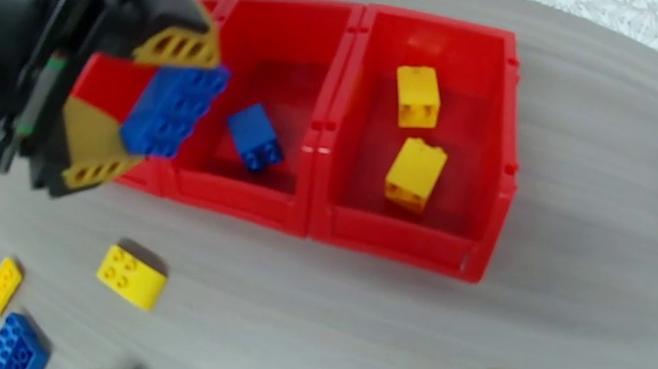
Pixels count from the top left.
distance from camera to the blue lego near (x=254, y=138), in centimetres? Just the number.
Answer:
31
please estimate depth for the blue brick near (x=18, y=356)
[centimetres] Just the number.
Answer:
29
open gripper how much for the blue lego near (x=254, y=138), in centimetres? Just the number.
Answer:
3
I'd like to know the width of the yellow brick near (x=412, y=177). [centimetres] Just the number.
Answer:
3
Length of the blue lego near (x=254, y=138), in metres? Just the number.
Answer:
0.05
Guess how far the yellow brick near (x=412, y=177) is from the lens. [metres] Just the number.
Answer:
0.27
